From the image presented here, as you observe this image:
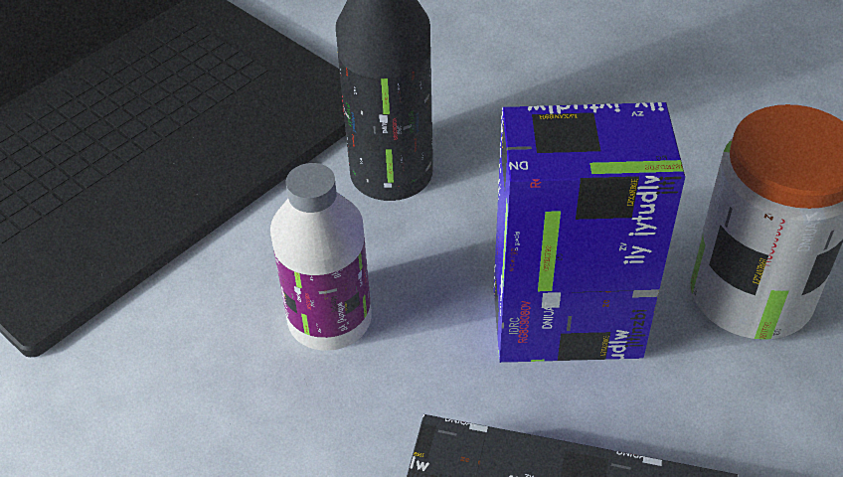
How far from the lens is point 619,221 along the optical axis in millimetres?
625

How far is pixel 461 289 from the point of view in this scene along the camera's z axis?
0.773 metres

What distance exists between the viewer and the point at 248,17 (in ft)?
3.184

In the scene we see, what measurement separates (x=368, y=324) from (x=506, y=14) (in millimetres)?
371

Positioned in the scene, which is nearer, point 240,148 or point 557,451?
point 557,451

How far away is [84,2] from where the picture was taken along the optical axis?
92.3 centimetres

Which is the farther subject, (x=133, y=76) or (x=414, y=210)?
(x=133, y=76)

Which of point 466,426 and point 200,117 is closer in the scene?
point 466,426

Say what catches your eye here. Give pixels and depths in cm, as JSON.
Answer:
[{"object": "box", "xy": [583, 229], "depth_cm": 63.0}, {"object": "bottle", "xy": [321, 260], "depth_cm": 67.0}]

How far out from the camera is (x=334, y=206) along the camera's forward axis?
2.187 ft

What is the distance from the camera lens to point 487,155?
2.833 feet

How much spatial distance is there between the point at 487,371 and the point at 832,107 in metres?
0.392

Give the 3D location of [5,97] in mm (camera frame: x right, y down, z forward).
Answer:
(-346, -117, 898)

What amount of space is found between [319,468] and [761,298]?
12.01 inches

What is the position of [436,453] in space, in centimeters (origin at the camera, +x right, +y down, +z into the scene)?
(0.9, 12.8, 64.4)

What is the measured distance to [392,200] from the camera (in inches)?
32.77

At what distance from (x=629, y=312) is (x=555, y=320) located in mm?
48

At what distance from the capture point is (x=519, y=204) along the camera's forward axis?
2.010 feet
